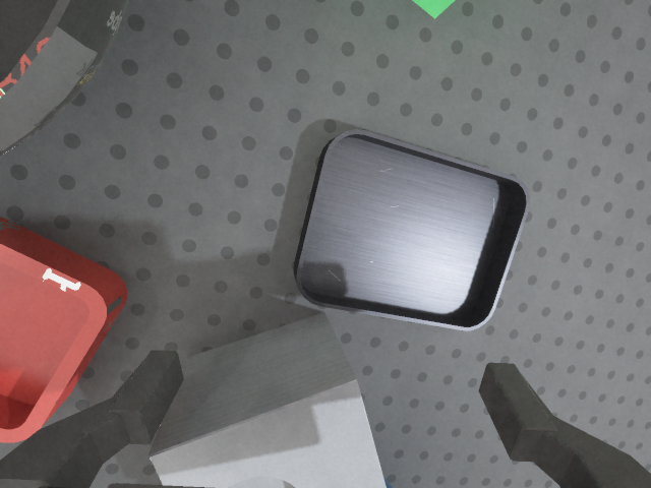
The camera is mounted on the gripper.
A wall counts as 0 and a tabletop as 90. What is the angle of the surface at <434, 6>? 0 deg
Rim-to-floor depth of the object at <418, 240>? 1.2 centimeters
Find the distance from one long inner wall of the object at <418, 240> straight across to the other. 7.5 centimeters
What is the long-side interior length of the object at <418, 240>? 10.0 centimeters
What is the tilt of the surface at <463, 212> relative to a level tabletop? 0 deg
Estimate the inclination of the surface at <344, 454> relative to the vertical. 90 deg
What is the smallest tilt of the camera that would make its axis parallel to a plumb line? 16 deg
